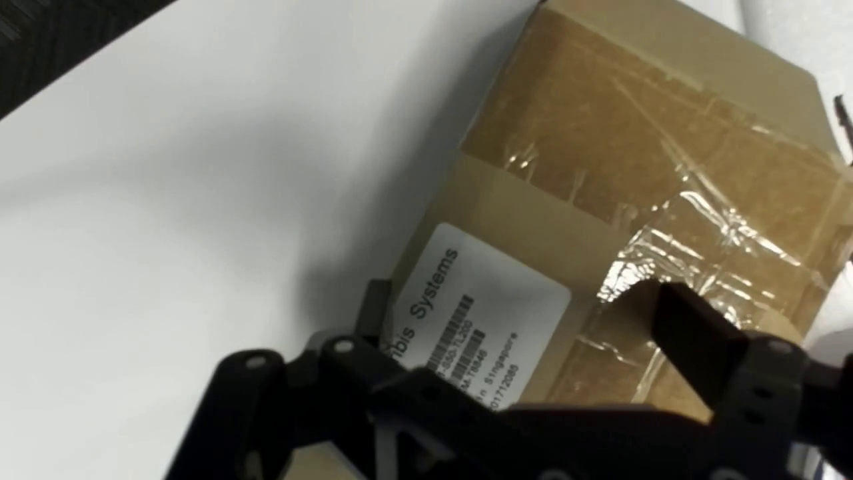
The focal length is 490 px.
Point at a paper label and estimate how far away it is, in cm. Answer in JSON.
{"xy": [478, 307], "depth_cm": 15.8}
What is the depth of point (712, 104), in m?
0.156
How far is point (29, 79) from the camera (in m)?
0.887
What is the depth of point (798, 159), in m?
0.156
